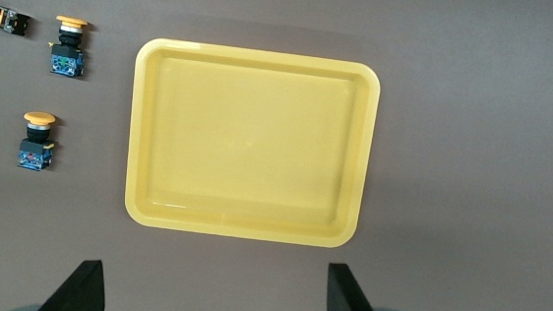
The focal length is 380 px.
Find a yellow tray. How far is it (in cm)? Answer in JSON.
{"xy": [250, 141], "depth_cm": 55.4}
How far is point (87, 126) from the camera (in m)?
0.553
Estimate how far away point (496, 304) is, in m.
0.589
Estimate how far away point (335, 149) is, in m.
0.555
